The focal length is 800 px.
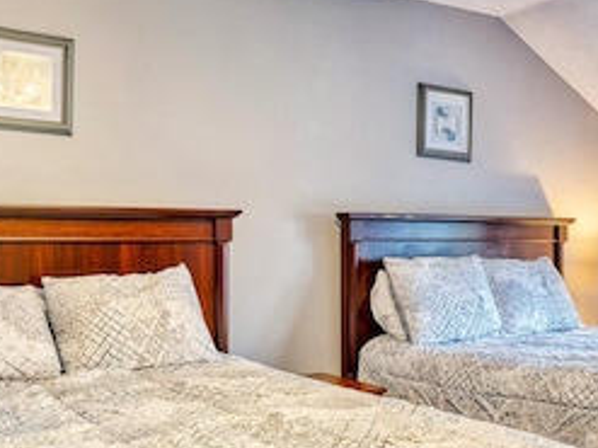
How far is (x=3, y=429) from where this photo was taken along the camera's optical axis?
76.3 inches

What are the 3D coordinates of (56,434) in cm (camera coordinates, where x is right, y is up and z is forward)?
(-58, -51, 188)

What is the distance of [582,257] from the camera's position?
16.9 feet

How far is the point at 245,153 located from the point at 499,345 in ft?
4.84

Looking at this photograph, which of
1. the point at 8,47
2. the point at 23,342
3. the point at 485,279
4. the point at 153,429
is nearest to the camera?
the point at 153,429

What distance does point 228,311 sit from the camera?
3.62 m

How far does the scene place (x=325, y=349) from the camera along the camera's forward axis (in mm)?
3958

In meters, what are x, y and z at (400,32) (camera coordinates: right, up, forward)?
(0.54, 1.01, 4.27)

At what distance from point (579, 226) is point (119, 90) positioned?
3161 mm

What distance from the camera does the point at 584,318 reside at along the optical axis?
5.11 meters

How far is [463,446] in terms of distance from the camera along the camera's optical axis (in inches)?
70.4

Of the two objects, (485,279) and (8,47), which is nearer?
(8,47)

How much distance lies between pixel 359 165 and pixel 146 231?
4.15ft

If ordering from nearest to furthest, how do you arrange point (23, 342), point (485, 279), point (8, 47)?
1. point (23, 342)
2. point (8, 47)
3. point (485, 279)

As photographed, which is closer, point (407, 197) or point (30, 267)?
point (30, 267)

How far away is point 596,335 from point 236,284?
6.03 ft

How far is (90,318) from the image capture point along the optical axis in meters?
2.82

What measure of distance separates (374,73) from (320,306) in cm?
124

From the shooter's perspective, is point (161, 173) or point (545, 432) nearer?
point (545, 432)

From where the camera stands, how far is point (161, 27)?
11.5 feet

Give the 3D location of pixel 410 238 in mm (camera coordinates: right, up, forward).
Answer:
(583, -81, 4176)

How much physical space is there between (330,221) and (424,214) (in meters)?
0.59

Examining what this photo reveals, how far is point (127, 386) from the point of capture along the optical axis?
2.48m
